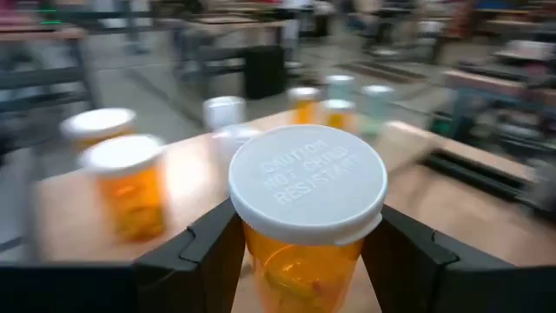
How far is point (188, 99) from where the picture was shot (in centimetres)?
339.3

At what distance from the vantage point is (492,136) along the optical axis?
241.9cm

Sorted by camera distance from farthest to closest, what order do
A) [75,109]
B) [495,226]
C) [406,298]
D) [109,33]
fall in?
[109,33], [75,109], [495,226], [406,298]

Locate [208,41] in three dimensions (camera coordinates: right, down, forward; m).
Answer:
(-0.898, -1.485, 3.546)

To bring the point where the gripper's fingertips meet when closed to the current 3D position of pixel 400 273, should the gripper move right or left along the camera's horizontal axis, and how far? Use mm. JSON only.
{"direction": "right", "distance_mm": 22}

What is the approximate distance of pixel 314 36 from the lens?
17.695ft

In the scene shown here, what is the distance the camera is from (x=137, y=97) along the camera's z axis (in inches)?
132.40

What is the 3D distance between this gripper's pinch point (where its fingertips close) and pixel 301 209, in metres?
0.040

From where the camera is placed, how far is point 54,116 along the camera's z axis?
2.773 meters

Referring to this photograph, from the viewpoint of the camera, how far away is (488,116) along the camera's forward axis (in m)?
2.275

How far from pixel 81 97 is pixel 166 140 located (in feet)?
3.893

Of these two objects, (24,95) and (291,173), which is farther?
(24,95)

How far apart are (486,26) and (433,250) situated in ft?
19.452

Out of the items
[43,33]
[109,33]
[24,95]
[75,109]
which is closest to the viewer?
[43,33]

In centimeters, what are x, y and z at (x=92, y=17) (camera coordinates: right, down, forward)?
(-271.6, -204.2, 403.4)

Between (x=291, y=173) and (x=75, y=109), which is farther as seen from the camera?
(x=75, y=109)

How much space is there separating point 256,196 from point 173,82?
4.311m

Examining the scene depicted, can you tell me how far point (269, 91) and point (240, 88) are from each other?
15.83 inches

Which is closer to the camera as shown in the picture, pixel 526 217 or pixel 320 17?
pixel 526 217

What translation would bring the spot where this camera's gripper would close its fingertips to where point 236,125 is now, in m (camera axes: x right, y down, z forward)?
(-0.055, -0.053, 0.181)

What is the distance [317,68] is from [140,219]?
187.65 inches

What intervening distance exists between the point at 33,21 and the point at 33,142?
979mm

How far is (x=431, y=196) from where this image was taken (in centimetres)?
51.5

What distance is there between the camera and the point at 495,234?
0.434 m

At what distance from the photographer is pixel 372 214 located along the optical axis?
0.071 metres

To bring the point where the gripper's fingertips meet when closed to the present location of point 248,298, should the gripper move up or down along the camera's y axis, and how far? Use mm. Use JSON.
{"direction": "down", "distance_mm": 145}

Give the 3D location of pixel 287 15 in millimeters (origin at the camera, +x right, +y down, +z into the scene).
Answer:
(125, -2215, 4324)
